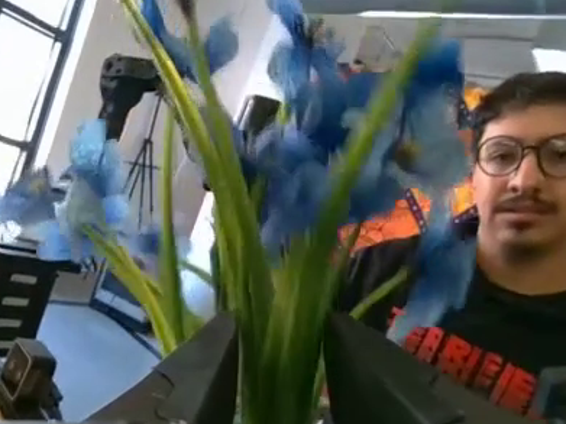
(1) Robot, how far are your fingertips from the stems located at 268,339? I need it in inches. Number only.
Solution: 0.2
